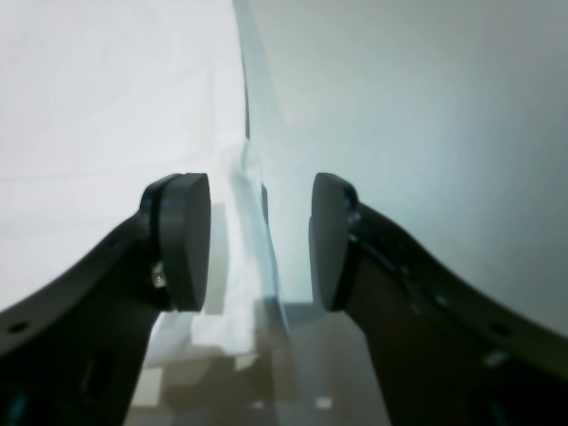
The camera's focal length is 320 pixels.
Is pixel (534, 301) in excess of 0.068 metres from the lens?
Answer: yes
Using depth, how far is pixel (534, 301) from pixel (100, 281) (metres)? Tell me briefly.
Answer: The vector from pixel (534, 301) to pixel (100, 281) has a length of 0.181 metres.
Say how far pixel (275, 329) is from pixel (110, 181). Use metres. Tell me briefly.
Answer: The straight-line distance between pixel (275, 329) and pixel (110, 181) is 0.104 metres.
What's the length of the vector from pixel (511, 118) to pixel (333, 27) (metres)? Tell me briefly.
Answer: Pixel (511, 118) and pixel (333, 27) sit about 0.105 metres from each other.
